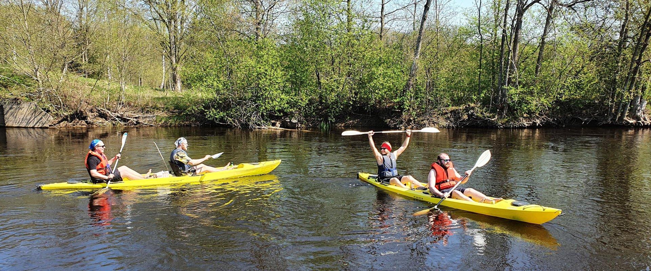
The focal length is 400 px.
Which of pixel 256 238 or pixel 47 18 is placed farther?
pixel 47 18

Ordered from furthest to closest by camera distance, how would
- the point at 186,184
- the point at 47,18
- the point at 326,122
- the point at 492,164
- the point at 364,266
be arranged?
the point at 326,122
the point at 47,18
the point at 492,164
the point at 186,184
the point at 364,266

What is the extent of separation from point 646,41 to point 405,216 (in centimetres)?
2020

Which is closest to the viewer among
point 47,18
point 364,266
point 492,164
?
point 364,266

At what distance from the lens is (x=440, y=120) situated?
23.0 m

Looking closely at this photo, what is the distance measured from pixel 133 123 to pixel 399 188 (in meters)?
20.0

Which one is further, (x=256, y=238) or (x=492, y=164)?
(x=492, y=164)

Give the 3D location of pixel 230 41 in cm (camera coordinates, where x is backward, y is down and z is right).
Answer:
(-2056, -486, -491)

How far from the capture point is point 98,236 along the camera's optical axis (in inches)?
229

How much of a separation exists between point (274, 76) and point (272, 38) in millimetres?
2764

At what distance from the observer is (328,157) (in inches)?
503

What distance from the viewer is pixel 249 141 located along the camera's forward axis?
16.9 metres

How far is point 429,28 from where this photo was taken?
23500 mm

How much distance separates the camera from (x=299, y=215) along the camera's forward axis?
22.5 feet

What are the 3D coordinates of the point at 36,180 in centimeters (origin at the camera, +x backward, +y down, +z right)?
(-913, 104, -665)

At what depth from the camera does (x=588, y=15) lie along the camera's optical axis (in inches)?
805

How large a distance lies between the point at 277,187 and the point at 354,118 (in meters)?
16.2

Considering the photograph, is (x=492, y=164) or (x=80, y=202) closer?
(x=80, y=202)

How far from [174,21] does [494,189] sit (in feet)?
78.7

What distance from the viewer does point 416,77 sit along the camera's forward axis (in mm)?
22359

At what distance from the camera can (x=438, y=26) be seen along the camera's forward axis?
892 inches

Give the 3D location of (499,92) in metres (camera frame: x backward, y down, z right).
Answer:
(-22.03, -2.38, 9.67)

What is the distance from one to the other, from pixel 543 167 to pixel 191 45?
23367mm
